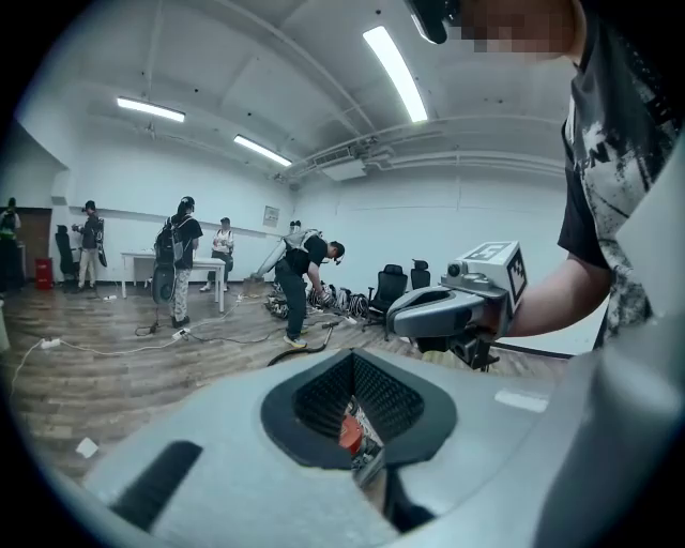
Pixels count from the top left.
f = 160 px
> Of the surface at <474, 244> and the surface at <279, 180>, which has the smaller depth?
the surface at <474, 244>
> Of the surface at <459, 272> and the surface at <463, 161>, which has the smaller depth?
the surface at <459, 272>
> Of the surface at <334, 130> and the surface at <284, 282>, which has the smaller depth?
the surface at <284, 282>
